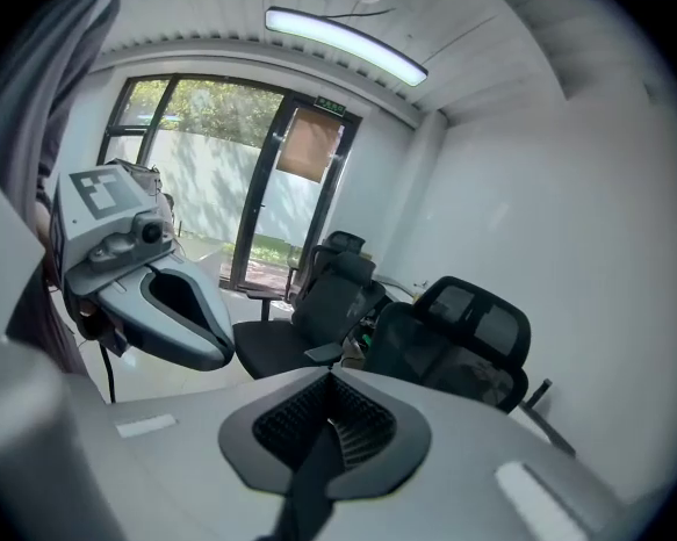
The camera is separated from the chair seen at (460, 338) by 45.6cm.
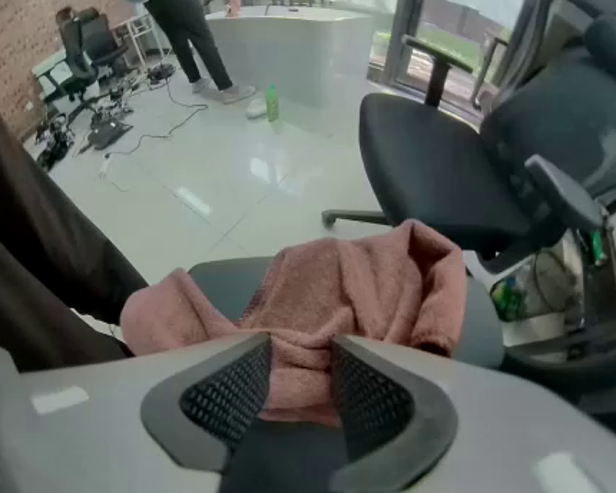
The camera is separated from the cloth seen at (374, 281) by 12.3cm.
